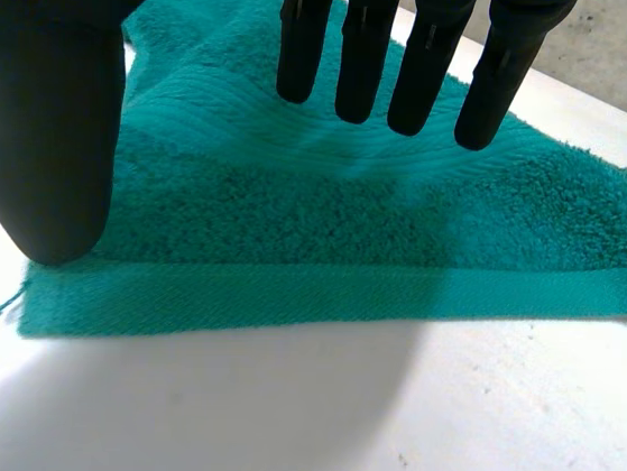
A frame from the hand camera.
### In this photo, does the spot at pixel 545,65 lie less than 100cm from the point the shot was taken from?
A) No B) Yes
B

### Looking at this photo, what's the depth of the spot at pixel 625,93?
A) 33cm B) 57cm C) 19cm D) 11cm
B

### From where this photo was taken, how far away is the spot at pixel 559,434?
A) 6cm B) 9cm C) 13cm D) 4cm
C

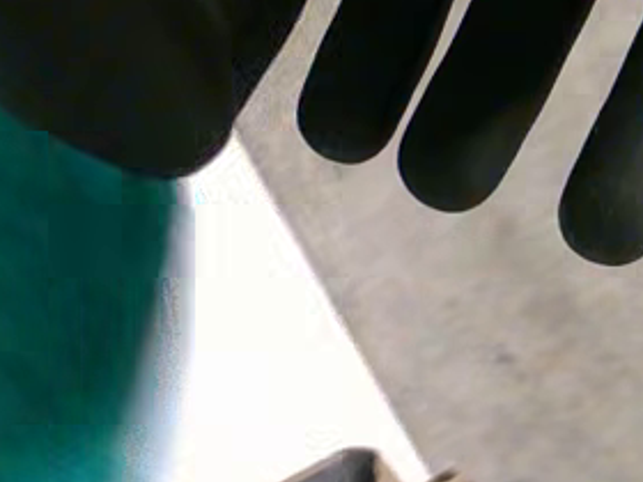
### In this photo, does the spot at pixel 297,237 lie less than 50cm from the point the shot was taken from?
A) No B) Yes
A

### Looking at this photo, what's the depth of the spot at pixel 237,260?
A) 47cm B) 66cm C) 94cm
B

### From where this photo was taken, how far away is the spot at pixel 256,214?
A) 10cm B) 72cm C) 20cm D) 38cm
B

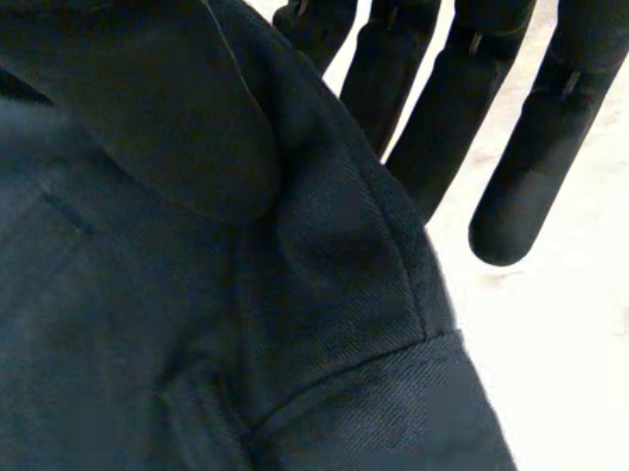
### In this photo, does the spot at pixel 584,404 lie less than 100cm from the point the shot was taken from?
A) Yes B) No
A

### Looking at this photo, what's the depth of the spot at pixel 600,382?
A) 32cm B) 18cm C) 56cm
C

### From where this photo was taken, how far away is the spot at pixel 506,355?
A) 136cm B) 92cm C) 62cm D) 203cm
C

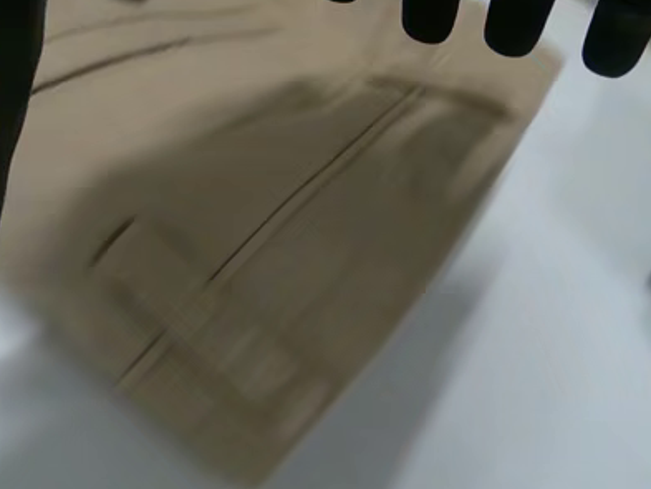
### In this photo, does the spot at pixel 529,425 lie less than 41cm from the point the shot was taken from?
A) Yes B) No
A

### Looking at this photo, what's the depth of the spot at pixel 95,461?
A) 25cm B) 8cm C) 14cm
C

### From where this photo was taken, how far away is the spot at pixel 141,128?
A) 21cm B) 38cm
A

